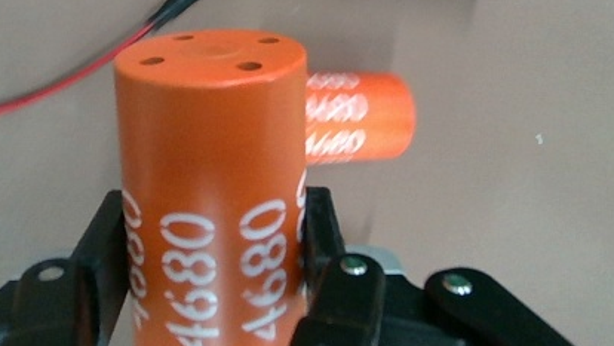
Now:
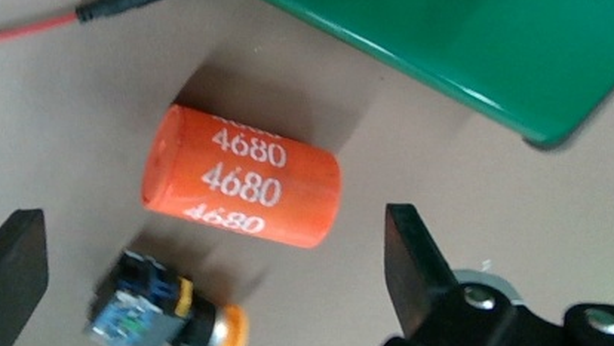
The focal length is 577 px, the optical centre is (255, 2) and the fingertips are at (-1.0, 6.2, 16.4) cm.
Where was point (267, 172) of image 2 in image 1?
[350, 90]
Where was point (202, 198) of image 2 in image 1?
[309, 129]
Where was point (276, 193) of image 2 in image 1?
[363, 105]
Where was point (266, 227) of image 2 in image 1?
[365, 140]
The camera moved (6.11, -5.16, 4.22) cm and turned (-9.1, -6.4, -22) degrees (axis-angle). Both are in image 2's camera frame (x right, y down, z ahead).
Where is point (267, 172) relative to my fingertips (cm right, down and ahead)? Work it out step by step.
In image 1: (350, 90)
Lens distortion: small
Without the rotation = (350, 90) rotated by (9.1, 6.4, 22) degrees = (391, 42)
Shift in y = 42 − 172 = -130 px
Pixels from centre = 42 − 2 = 40 px
Depth = (focal length × move down − pixels from centre × move ahead) / shift = (577 × (-5.16) − 40 × 4.22) / (-130) = (-2977.32 − 168.8) / (-130) = -3146.12 / (-130) = 24.2 cm
Right of the camera = (x − centre x) × depth / focal length = (267 − 255) × 24.2 / 577 = 0.5 cm
Down from the camera = (y − centre y) × depth / focal length = (172 − 2) × 24.2 / 577 = 7.1 cm
From the fingertips = (right, down, depth) − fingertips = (0.5, 7.1, 24.2) − (-1.0, 6.2, 16.4) = (1.5, 0.9, 7.8) cm
Would closing now pinch that exact spot? no
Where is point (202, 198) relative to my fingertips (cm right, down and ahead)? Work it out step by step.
In image 1: (309, 129)
Lens distortion: small
Without the rotation = (309, 129) rotated by (9.1, 6.4, 22) degrees = (337, 61)
Shift in y = 61 − 198 = -137 px
Pixels from centre = 61 − 2 = 59 px
Depth = (focal length × move down − pixels from centre × move ahead) / shift = (577 × (-5.16) − 59 × 4.22) / (-137) = (-2977.32 − 248.98) / (-137) = -3226.3 / (-137) = 23.5 cm
Right of the camera = (x − centre x) × depth / focal length = (202 − 255) × 23.5 / 577 = -2.2 cm
Down from the camera = (y − centre y) × depth / focal length = (198 − 2) × 23.5 / 577 = 8.0 cm
From the fingertips = (right, down, depth) − fingertips = (-2.2, 8.0, 23.5) − (-1.0, 6.2, 16.4) = (-1.2, 1.8, 7.1) cm
Would closing now pinch that exact spot? no
